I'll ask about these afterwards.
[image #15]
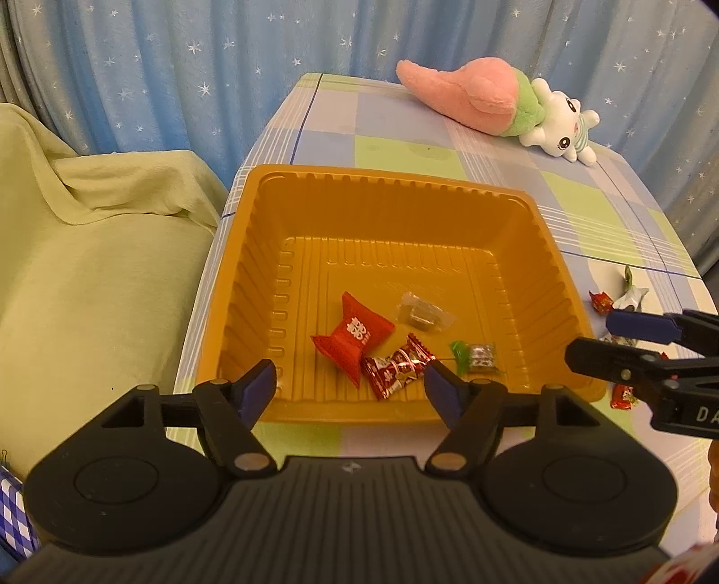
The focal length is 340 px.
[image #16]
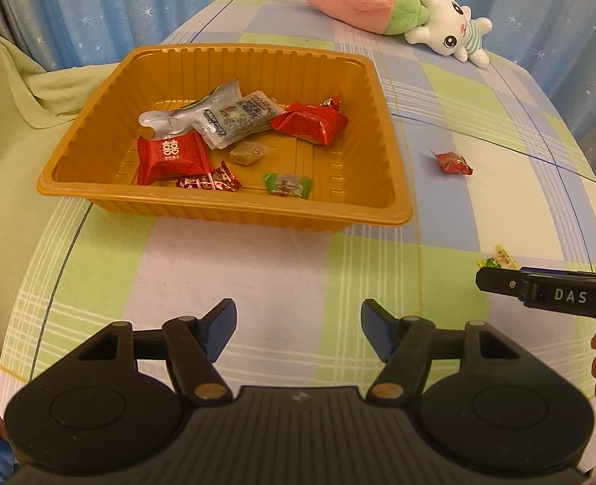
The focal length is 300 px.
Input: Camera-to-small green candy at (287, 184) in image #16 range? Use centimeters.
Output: 24.5 cm.
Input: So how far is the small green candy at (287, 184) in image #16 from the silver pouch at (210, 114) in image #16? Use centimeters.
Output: 10.2 cm.
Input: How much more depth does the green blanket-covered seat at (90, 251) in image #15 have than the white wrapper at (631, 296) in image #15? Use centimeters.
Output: 38.5 cm.
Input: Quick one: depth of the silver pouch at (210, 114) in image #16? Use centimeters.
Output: 25.4 cm.
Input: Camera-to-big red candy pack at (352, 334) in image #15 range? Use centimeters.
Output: 23.1 cm.
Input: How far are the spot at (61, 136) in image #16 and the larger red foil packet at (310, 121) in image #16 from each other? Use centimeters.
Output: 91.0 cm.
